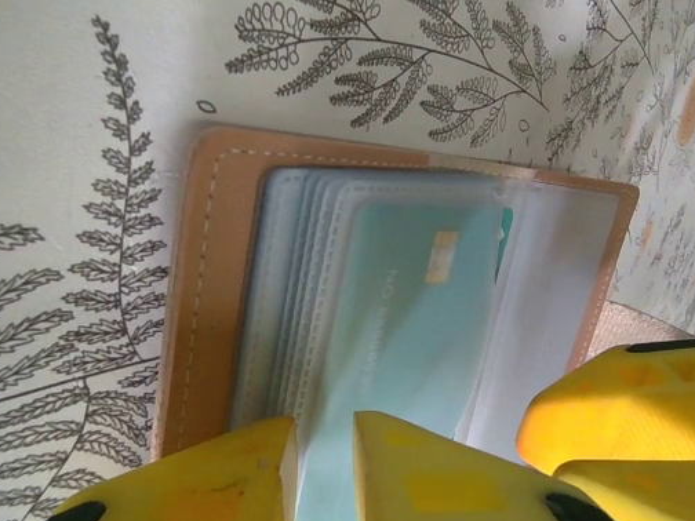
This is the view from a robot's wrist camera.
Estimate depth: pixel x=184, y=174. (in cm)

Looks like 7.7 centimeters.

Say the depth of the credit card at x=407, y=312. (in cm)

Roughly 10.6 centimeters from the viewpoint.

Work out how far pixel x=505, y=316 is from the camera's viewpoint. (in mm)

Maybe 157 millimeters.

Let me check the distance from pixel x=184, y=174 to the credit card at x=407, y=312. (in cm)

About 5.1 centimeters, straight-line.

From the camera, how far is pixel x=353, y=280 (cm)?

It's roughly 9.2 centimeters from the lens.

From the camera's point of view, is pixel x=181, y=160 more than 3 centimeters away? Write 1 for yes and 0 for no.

1

